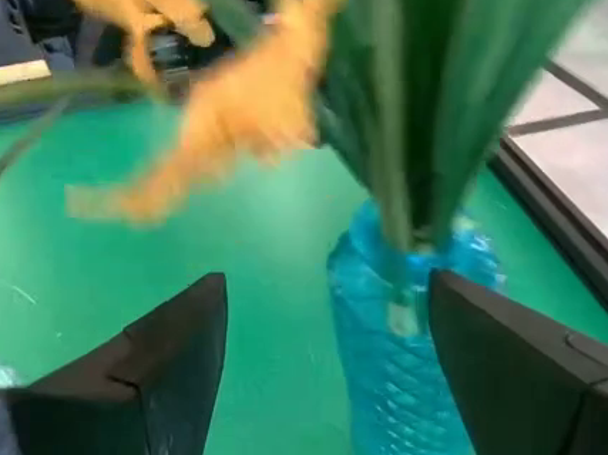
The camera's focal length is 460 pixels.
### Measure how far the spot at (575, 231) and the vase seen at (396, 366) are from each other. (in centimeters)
20.2 cm

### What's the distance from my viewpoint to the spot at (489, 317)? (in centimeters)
8.2 cm

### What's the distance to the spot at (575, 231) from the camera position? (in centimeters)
28.7 cm

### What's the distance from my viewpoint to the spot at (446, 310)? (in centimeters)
9.6 cm

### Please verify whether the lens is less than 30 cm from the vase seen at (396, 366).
yep

